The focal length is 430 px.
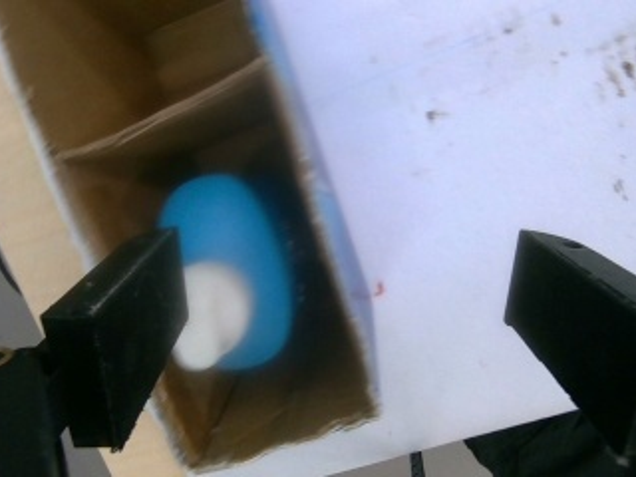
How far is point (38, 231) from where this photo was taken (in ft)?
1.220

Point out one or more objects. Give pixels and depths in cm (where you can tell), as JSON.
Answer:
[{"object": "bottle", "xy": [245, 247], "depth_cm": 17.8}, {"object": "box", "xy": [130, 128]}]

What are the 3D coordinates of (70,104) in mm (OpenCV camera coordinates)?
(-113, -61, 192)

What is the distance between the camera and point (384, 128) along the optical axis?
1.048ft

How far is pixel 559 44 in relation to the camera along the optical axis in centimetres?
30.2

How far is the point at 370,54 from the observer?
311 millimetres

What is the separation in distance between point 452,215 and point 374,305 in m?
0.091

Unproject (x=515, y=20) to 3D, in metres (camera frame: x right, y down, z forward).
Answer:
(0.137, -0.151, 0.302)

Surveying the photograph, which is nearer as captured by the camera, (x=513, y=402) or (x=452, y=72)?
(x=452, y=72)

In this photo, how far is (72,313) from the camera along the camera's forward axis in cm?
6.5

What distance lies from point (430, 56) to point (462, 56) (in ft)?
0.073

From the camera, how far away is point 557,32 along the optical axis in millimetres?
301

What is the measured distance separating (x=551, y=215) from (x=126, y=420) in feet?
1.068

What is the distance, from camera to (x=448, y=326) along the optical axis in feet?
1.123

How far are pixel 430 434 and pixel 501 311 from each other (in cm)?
11.9

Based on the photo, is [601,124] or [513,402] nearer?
[601,124]

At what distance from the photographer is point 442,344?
34.5 cm

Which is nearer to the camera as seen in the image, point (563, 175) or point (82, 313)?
point (82, 313)
